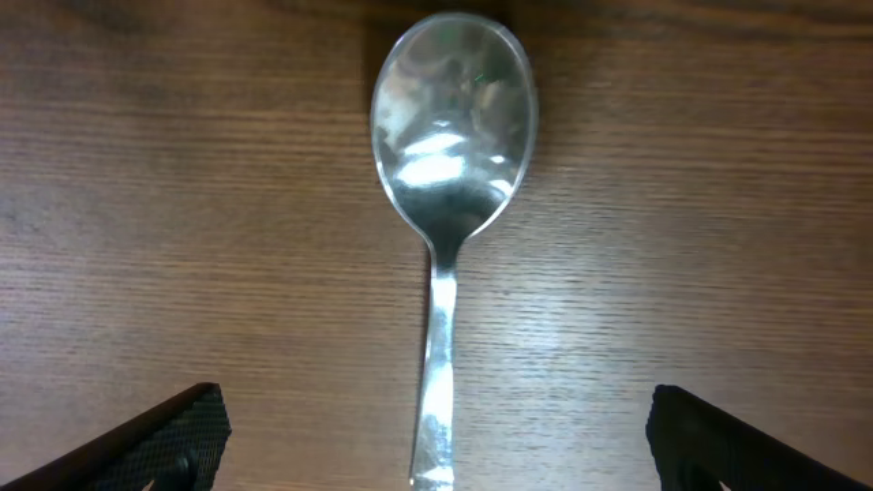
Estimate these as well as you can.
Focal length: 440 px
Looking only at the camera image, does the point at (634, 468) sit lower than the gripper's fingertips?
yes
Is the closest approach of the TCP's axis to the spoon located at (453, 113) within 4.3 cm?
no
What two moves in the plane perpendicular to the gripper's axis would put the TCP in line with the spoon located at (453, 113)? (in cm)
0.5 cm right and 5.5 cm up
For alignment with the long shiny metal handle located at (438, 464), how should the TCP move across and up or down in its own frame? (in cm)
0.2 cm right and 8.6 cm down
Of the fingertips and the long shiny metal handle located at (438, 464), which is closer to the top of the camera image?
the fingertips
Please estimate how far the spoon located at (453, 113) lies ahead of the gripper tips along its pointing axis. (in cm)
3.7 cm
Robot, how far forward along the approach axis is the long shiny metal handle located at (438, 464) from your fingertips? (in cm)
5.5 cm
